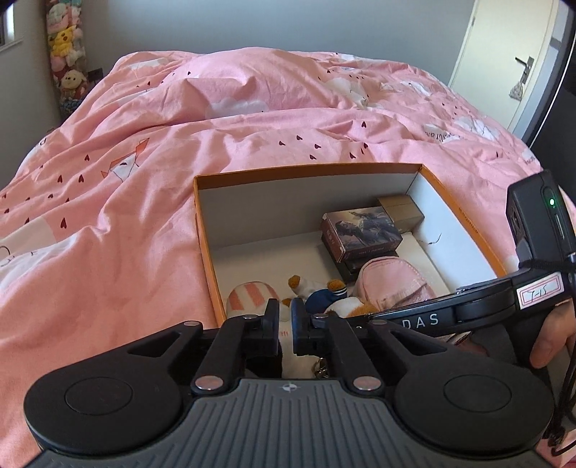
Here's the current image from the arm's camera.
**Question:** At what distance from the camera does the orange box at <310, 170> appear?
**Answer:** 27.5 cm.

**Question:** Could you check if the point at <358, 22> is closer to the camera than 300 cm?
**Answer:** Yes.

**Question:** Camera-to-point at <329, 109> range?
**Answer:** 51.8 cm.

**Question:** In the actual world, the orange box at <310, 170> is how far from the point at <449, 154>?
**Answer:** 32.3 cm.

**Question:** How far into the scene is the point at <301, 262>, counting from the camera?
**Answer:** 33.2 cm.

